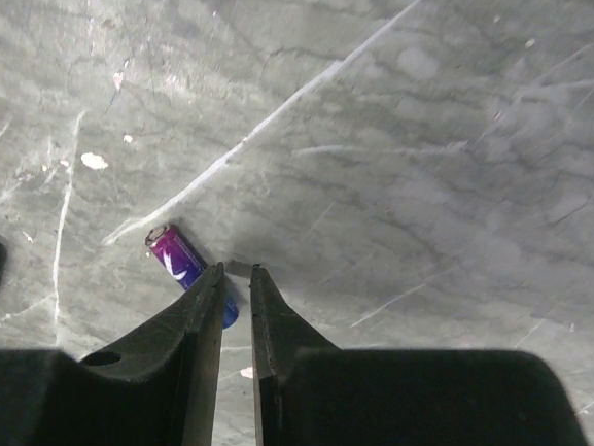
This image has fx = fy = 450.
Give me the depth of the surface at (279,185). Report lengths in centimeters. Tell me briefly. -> The surface at (279,185) is at a depth of 13.6 centimeters.
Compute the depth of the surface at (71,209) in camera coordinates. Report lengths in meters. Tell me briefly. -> From where the picture was taken, the surface at (71,209) is about 0.147 meters away.
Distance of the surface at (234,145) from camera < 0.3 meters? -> Yes.
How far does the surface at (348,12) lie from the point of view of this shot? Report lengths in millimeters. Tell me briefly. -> The surface at (348,12) has a depth from the camera of 109 millimeters.
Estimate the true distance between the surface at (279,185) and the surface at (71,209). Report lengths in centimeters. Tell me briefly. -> Measured point to point, the surface at (279,185) and the surface at (71,209) are 7.3 centimeters apart.
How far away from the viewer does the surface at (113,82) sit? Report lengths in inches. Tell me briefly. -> From where the picture was taken, the surface at (113,82) is about 4.8 inches away.
